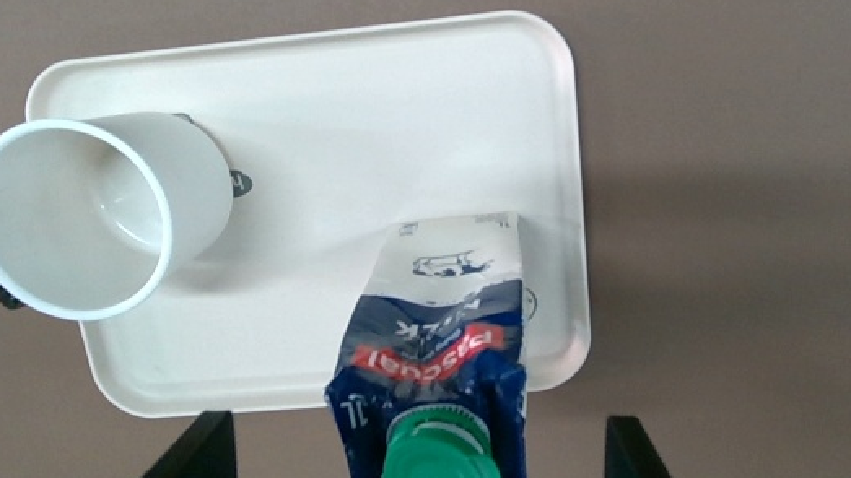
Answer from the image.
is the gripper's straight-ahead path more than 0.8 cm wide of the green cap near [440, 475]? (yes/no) yes
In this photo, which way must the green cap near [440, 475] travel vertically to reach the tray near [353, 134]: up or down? up
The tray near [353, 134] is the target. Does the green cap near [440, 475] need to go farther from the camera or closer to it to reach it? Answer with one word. farther
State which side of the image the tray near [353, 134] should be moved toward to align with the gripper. right
